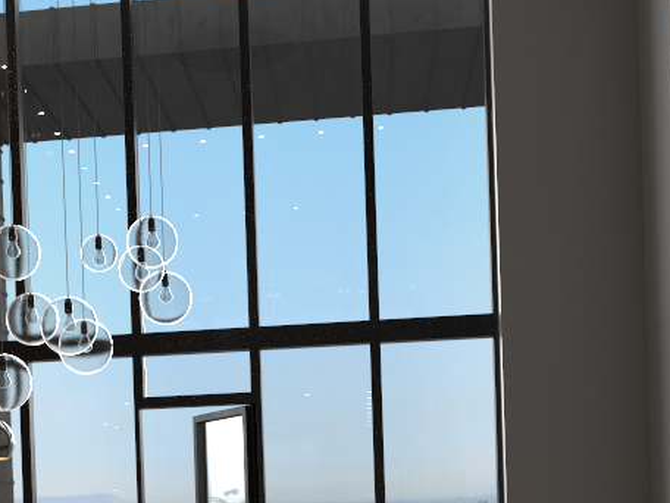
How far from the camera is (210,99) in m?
9.80

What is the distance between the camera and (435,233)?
9543 millimetres

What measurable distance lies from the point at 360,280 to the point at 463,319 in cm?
79

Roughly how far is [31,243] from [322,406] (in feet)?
13.3

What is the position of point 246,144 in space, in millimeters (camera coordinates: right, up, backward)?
(-645, 744, -9606)

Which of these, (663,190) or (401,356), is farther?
(401,356)

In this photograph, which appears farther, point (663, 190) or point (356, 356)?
point (356, 356)

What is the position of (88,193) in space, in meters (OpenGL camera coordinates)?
(-1.81, 0.43, -9.68)

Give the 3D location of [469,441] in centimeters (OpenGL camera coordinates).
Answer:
(96, -134, -924)

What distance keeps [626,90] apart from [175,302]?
15.3 feet

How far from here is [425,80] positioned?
32.1ft

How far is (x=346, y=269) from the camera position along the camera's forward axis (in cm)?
951

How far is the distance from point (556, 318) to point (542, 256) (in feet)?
1.41

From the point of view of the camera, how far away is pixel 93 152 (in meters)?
9.74

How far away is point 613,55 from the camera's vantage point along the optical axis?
948cm

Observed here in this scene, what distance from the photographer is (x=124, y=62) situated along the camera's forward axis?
9.76 metres

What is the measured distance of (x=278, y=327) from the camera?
9336mm

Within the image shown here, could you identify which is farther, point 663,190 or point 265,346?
point 265,346

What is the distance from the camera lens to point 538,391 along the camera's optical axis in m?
9.03

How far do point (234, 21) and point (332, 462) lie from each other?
3269mm

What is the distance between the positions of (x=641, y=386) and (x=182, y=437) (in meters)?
18.8
